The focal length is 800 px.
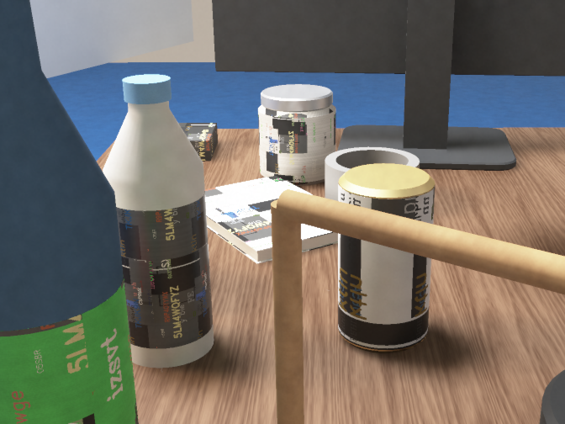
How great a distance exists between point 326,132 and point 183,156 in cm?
39.5

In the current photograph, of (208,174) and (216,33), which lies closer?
(208,174)

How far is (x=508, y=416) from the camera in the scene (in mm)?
485

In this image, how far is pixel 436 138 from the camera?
3.250 ft

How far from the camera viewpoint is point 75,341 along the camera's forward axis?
1.006ft

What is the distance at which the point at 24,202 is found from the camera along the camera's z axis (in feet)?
0.94

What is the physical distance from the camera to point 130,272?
0.53 m

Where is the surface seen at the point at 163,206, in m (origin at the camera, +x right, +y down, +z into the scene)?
(-0.075, -0.003, 0.509)

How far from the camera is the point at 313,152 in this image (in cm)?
88.7

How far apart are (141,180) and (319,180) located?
422 mm

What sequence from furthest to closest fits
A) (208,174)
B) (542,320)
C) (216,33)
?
(216,33) > (208,174) > (542,320)

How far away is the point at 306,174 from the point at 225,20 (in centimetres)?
24.8

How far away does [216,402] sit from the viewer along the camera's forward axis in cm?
50.9

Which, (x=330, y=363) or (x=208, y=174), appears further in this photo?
(x=208, y=174)

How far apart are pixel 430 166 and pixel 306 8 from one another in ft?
0.82

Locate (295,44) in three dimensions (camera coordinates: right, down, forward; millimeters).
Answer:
(16, -211, 1002)

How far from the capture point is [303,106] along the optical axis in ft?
2.85

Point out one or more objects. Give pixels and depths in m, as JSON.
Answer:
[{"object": "bottle", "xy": [161, 229], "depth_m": 0.514}, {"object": "jar", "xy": [296, 132], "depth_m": 0.875}, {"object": "can", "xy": [380, 272], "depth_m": 0.533}, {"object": "monitor", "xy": [425, 55], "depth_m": 0.957}]
